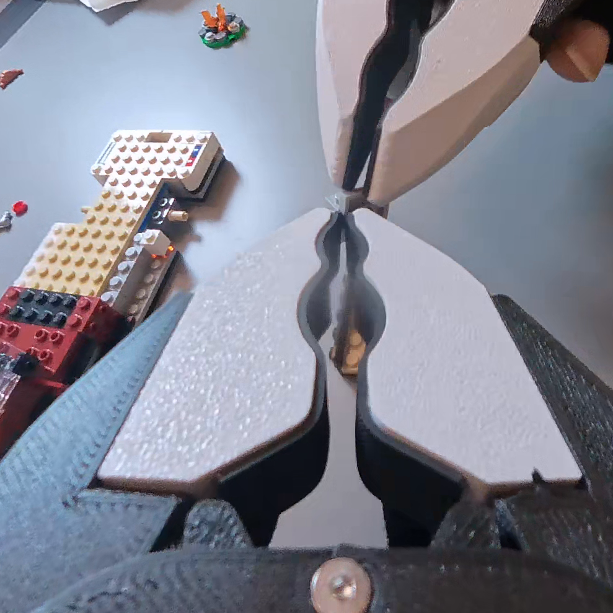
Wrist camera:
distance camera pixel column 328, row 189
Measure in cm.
24.6 cm
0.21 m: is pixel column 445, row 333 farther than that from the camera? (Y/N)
N
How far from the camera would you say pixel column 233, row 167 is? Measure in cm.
27.4 cm
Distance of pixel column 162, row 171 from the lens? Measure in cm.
25.8 cm
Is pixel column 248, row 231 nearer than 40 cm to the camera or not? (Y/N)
Y
